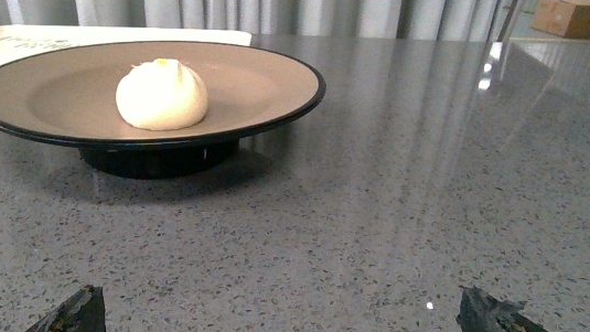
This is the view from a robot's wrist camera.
### To drop the cream-white bun out of the shot soonest, which way should the camera pan, left or right?
right

### To protect a centred gripper from the tan plate seen at <52, 97>, on which side should a bumper pad go, right or left?
left

